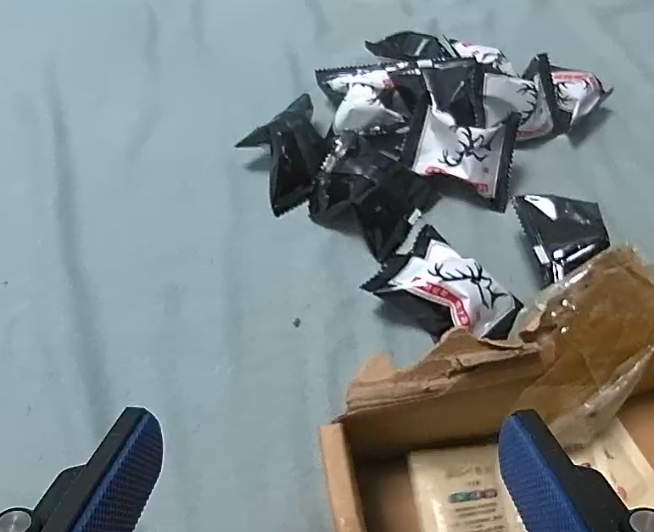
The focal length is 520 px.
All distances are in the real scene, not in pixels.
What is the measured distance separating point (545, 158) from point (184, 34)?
323 millimetres

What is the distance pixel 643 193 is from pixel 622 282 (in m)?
0.179

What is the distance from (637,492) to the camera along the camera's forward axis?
195 mm

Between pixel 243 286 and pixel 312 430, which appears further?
pixel 243 286

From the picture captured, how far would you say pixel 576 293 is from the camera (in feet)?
0.494

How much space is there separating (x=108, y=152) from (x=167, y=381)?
186 mm

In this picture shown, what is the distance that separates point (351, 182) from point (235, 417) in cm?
13.7

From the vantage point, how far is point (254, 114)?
1.149 ft

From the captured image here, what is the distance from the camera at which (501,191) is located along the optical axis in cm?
28.7

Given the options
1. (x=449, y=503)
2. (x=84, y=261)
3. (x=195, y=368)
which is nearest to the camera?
(x=449, y=503)

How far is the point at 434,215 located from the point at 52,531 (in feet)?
0.842

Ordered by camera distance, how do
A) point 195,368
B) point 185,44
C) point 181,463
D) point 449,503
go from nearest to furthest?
point 449,503 < point 181,463 < point 195,368 < point 185,44

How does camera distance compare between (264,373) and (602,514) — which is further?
(264,373)

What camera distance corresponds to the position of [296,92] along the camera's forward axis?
36.0cm

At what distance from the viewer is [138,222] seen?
30.5cm

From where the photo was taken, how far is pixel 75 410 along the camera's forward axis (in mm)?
239

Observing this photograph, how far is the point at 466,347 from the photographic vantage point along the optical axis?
155 mm

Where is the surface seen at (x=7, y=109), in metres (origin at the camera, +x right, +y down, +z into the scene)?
(-0.294, -0.145, 0.402)

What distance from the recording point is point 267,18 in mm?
426

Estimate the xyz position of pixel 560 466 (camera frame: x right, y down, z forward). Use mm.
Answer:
(45, 39, 89)

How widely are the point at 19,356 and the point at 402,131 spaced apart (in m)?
0.261

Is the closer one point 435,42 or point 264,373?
point 264,373

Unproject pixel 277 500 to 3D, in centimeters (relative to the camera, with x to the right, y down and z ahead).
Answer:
(-2.2, 10.2, 21.3)
